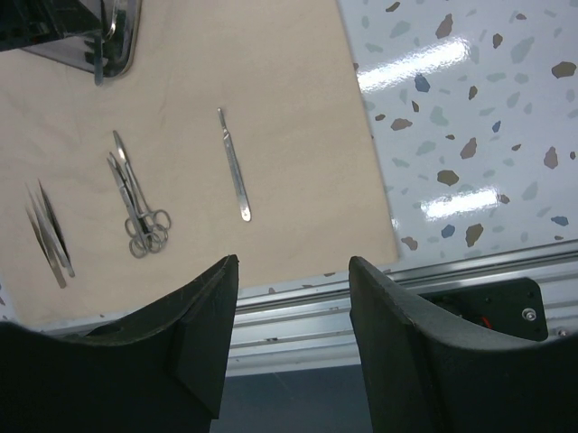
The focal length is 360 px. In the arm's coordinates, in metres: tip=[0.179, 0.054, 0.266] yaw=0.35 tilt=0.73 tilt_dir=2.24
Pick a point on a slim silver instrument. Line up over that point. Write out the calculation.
Slim silver instrument: at (233, 164)
Where the gripper would land: (357, 195)
Gap right in the picture ≈ -0.146 m
Gap up in the picture ≈ 0.032 m
Picture right, in the arm's axes = (cos(yaw), sin(yaw)) = (cos(0.35), sin(0.35)) = (0.939, 0.343)
Picture up, in the arm's axes = (-sin(yaw), cos(yaw)) = (-0.343, 0.939)
Move = gap right × picture right + gap up × picture up = -0.146 × (0.939, 0.343) + 0.032 × (-0.343, 0.939) = (-0.148, -0.020) m
Goal = tip + move = (0.179, 0.054) + (-0.148, -0.020) = (0.031, 0.034) m
Distance to move = √((-0.148)² + (-0.020)²) = 0.149 m
Lined up to begin with (within 0.02 m)? 0.149 ≥ 0.02, so no
